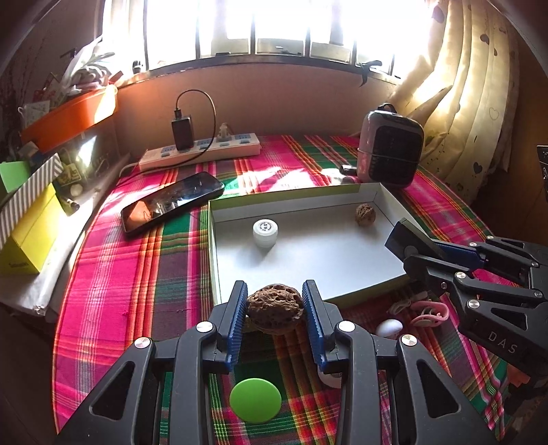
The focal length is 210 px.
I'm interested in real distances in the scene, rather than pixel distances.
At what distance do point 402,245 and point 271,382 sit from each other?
14.6cm

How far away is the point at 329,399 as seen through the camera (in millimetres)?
124

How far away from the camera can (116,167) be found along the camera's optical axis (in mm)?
411

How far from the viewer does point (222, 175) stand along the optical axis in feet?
1.144

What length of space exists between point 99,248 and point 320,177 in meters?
0.365

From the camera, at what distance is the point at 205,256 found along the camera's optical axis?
22.4 cm

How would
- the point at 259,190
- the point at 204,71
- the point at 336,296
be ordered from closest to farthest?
the point at 336,296 → the point at 259,190 → the point at 204,71

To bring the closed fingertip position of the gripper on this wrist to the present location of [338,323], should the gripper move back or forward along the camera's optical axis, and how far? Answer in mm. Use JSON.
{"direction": "back", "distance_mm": 52}

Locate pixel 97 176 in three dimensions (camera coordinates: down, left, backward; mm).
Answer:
(-132, 415, -353)

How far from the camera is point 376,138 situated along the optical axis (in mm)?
276

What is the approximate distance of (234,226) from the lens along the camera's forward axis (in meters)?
0.254

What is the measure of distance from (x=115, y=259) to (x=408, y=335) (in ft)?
0.961

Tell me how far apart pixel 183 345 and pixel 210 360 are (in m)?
0.012

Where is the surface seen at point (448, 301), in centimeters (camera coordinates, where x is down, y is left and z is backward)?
(8.2, -20.8, -17.8)

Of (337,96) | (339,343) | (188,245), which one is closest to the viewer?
(339,343)

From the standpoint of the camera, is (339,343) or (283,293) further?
(283,293)

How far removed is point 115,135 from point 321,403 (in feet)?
2.194

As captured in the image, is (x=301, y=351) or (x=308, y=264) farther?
(x=308, y=264)

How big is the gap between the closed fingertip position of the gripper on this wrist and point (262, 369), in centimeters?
7.6

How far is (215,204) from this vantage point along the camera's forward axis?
0.788 ft

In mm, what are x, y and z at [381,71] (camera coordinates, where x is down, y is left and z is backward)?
(-483, -320, -432)

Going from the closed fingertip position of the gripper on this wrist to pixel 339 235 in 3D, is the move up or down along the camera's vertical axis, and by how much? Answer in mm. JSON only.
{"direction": "up", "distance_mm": 32}

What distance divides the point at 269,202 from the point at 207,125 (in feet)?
1.221

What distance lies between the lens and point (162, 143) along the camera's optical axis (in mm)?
485

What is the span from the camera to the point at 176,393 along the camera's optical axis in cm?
4.4

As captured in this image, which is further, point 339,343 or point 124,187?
point 124,187

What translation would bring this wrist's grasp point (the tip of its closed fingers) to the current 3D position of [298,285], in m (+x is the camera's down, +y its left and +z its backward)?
(0.016, -0.024, -0.069)
